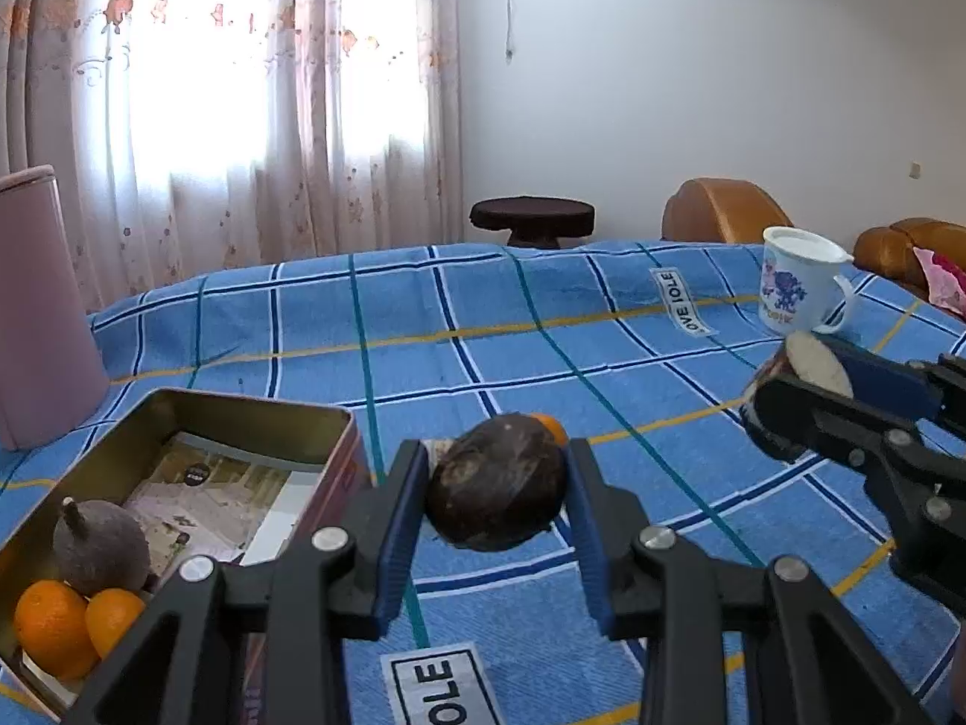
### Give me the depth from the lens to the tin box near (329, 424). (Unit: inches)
8.8 in

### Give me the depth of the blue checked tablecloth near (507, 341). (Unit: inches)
15.2 in

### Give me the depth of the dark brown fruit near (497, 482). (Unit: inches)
3.9 in

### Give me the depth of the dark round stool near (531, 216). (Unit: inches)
79.4 in

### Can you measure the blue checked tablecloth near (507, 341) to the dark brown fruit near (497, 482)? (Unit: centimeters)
28.7 cm

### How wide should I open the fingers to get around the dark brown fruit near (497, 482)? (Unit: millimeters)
36 mm

